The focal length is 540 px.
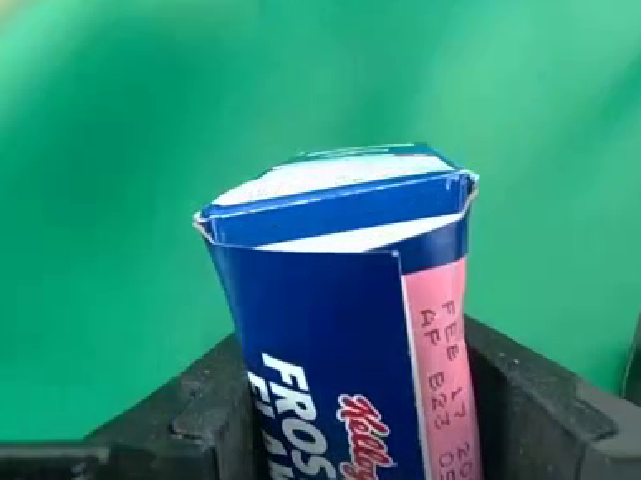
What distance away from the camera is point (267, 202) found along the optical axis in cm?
7.1

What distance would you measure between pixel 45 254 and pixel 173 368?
10.8cm

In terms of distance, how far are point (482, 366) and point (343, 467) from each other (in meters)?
0.026

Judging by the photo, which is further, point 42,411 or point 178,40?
point 178,40

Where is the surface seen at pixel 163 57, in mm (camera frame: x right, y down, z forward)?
(-117, -136, 395)

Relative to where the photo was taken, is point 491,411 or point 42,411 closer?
point 491,411

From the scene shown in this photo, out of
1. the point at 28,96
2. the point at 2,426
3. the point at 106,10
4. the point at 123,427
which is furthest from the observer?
the point at 106,10

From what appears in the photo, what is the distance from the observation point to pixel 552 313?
367mm

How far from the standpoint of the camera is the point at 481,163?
0.404 m

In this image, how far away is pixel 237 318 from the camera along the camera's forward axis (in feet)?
0.250

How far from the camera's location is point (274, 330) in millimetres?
73

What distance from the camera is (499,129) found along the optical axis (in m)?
0.418

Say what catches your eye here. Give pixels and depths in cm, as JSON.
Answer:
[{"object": "box", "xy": [348, 368], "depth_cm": 7.2}]

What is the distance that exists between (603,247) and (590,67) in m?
0.167

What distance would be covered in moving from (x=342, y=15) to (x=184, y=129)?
16.5 centimetres

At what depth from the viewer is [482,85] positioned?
0.432 m

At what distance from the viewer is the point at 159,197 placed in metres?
0.354

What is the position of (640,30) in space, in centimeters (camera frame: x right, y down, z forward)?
(28.8, -18.9, 48.3)
